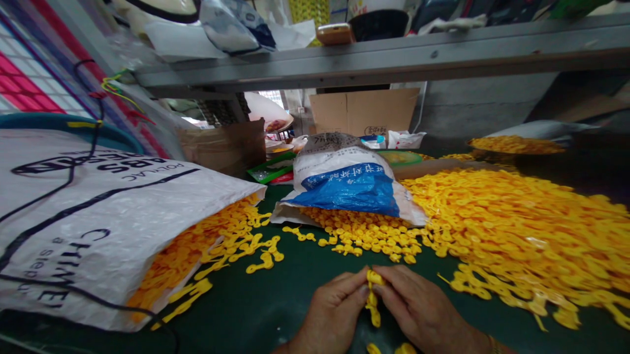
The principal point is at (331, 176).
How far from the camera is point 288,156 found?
79.7 centimetres

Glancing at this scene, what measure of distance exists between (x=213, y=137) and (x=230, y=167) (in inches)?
6.54

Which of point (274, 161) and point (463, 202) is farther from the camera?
point (274, 161)

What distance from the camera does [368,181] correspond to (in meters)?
0.38

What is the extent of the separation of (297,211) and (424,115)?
2.34 metres

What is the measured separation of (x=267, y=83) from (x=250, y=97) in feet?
6.63

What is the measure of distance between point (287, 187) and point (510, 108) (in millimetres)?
2573

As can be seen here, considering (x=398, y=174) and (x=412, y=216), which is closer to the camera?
(x=412, y=216)

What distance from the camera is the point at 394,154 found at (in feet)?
3.04

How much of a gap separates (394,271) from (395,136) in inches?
84.39

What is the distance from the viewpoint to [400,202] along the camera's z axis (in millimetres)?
404

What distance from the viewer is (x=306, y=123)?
2288 mm

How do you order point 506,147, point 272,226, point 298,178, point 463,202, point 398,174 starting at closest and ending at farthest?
point 463,202 < point 272,226 < point 298,178 < point 398,174 < point 506,147

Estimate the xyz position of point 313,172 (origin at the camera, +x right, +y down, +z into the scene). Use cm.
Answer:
(-5.4, -1.7, 46.8)

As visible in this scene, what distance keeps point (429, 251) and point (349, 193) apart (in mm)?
246

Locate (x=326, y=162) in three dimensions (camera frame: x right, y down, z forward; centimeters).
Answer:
(-1.7, -5.4, 47.0)

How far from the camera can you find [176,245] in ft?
1.15

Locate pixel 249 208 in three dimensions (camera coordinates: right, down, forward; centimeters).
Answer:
(-25.9, 13.2, 48.7)

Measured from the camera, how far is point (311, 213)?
45.3 cm

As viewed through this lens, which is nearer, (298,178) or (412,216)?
(412,216)

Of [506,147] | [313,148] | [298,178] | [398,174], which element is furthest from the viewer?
[506,147]

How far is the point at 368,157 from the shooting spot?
443 millimetres

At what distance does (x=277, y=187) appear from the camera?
67.2 cm
